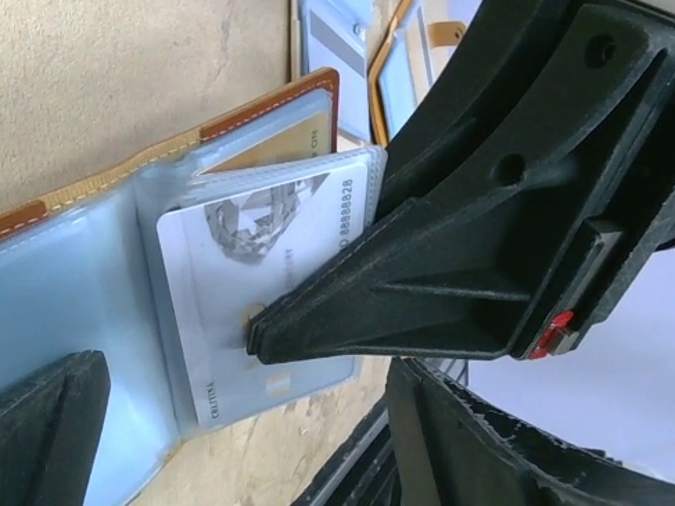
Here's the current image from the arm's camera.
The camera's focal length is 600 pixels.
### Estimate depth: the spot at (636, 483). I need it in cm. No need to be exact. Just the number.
8

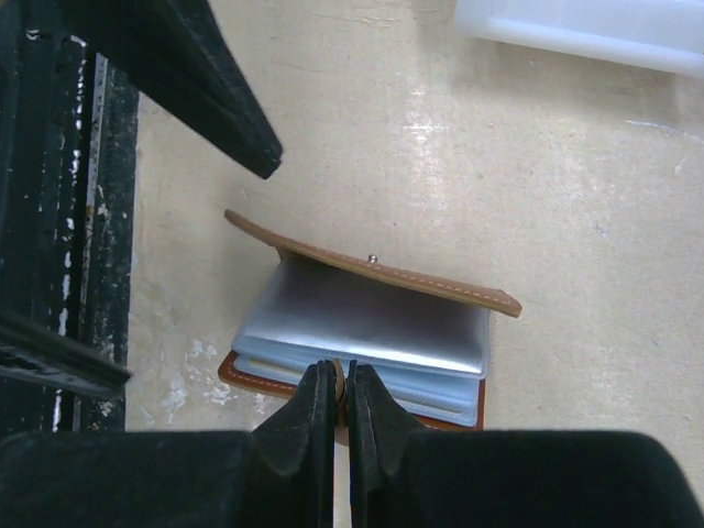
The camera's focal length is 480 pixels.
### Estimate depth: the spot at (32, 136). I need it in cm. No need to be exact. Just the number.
27

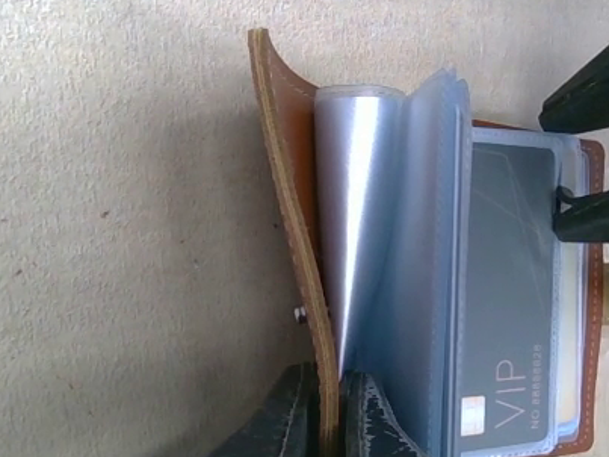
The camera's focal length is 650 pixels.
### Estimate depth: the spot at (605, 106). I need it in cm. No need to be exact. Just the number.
18

